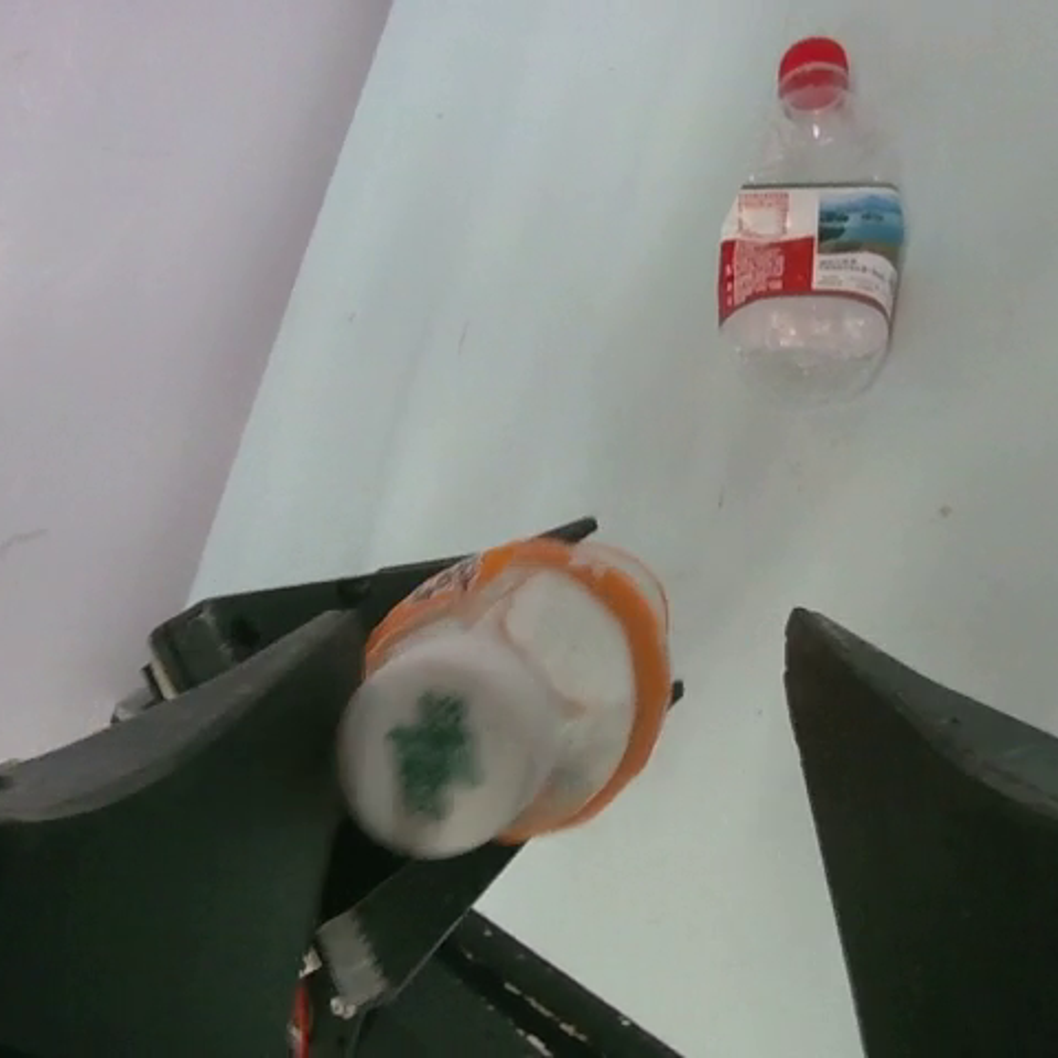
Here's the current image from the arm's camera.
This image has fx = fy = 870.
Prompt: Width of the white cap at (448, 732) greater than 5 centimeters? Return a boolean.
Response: false

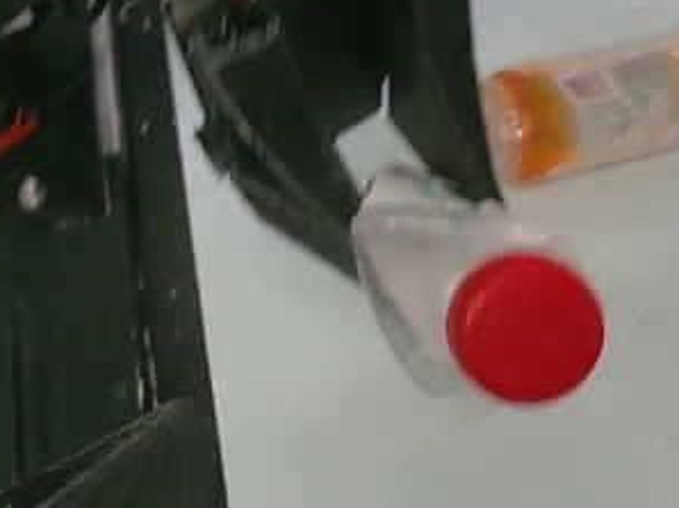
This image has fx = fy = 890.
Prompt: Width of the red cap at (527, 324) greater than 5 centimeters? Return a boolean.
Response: false

